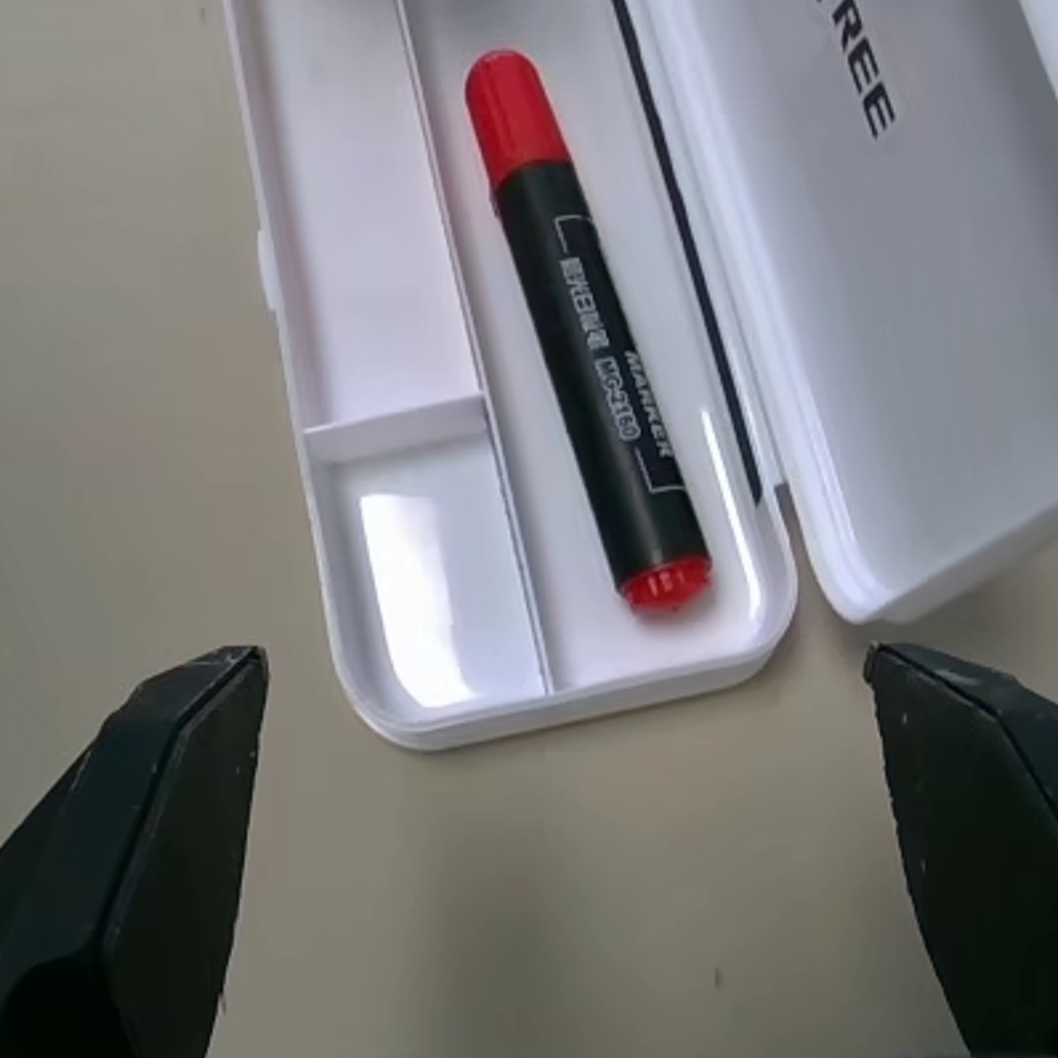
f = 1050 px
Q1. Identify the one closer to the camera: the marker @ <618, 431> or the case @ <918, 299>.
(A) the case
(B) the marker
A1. A

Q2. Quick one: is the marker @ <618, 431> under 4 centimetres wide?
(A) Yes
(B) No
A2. A

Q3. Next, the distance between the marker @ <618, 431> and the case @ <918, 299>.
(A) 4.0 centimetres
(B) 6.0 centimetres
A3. B

